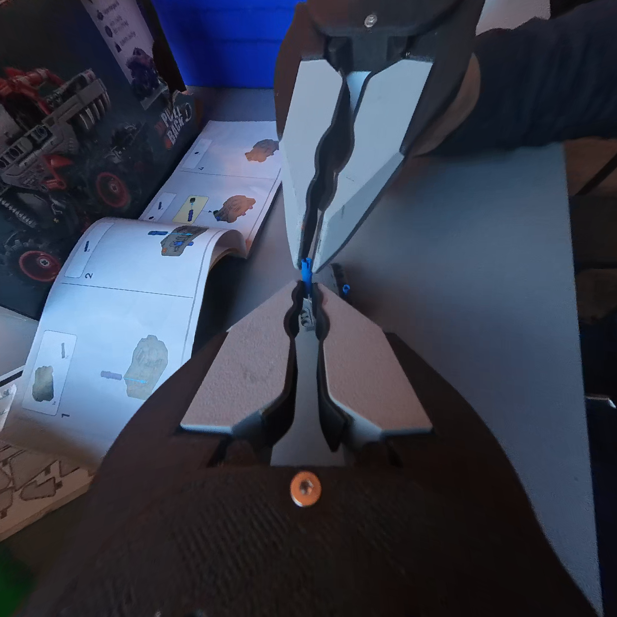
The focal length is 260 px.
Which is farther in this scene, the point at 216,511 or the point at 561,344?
the point at 561,344

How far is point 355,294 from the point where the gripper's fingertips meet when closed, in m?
0.06

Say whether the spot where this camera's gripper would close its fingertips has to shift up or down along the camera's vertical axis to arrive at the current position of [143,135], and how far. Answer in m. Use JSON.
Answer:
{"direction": "up", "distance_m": 0.149}

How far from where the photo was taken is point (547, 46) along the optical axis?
0.19 m

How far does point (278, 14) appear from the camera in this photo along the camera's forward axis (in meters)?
0.28

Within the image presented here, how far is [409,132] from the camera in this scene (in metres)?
0.11

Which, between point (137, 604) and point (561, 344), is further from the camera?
point (561, 344)

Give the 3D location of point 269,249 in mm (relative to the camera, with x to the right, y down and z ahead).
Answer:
(-35, -52, 229)

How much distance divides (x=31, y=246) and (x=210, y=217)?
5.05 inches

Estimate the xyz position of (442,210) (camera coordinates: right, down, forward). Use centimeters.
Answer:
(11.9, -8.7, 23.0)

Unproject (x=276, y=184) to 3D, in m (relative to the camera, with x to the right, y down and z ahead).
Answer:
(-0.033, -0.126, 0.264)

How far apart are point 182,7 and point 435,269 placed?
0.41m

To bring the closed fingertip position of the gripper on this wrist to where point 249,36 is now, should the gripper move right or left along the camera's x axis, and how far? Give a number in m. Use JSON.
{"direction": "left", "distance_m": 0.069}

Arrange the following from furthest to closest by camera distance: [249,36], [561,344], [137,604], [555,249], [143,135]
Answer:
[249,36] → [143,135] → [555,249] → [561,344] → [137,604]

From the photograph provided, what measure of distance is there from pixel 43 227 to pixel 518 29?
0.37 metres

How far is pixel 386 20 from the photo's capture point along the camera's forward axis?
11.6cm

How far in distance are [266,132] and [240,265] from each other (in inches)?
7.44

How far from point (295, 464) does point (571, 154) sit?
6.315ft

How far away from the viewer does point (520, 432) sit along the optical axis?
0.15 meters

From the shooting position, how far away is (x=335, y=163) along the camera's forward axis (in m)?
0.15

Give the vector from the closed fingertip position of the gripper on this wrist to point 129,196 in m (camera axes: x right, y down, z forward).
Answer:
(-0.168, -0.090, 0.091)

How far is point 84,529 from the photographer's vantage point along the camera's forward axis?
0.157 ft

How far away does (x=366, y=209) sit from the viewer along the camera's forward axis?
0.398 feet

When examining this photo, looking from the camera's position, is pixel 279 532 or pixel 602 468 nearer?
pixel 279 532

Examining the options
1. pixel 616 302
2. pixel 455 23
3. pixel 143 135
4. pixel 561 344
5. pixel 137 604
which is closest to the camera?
pixel 137 604

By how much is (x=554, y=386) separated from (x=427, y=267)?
109 mm

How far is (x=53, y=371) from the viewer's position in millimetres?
178
